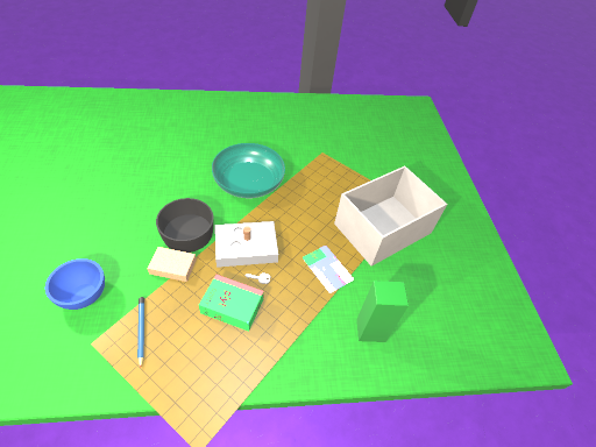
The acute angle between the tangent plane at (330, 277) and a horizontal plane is 0°.
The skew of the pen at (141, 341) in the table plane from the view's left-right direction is 77°.
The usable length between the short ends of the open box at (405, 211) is 15 cm.
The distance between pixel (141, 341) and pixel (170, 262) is 14 cm.
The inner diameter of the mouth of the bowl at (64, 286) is 7 cm.
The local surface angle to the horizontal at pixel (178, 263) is 0°.
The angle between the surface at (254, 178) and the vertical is 90°.
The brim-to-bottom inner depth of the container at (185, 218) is 4 cm.
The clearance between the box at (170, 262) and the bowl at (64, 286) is 6 cm.
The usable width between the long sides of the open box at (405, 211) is 11 cm.
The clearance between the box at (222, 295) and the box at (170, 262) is 5 cm.
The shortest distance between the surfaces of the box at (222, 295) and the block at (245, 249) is 3 cm.
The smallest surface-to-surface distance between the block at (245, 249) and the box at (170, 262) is 3 cm.
